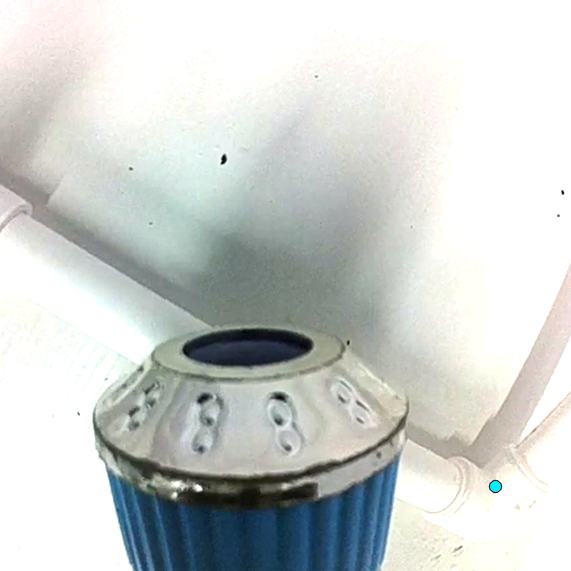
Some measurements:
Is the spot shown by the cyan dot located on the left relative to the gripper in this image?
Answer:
No.
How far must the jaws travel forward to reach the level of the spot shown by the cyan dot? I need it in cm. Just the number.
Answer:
6.2
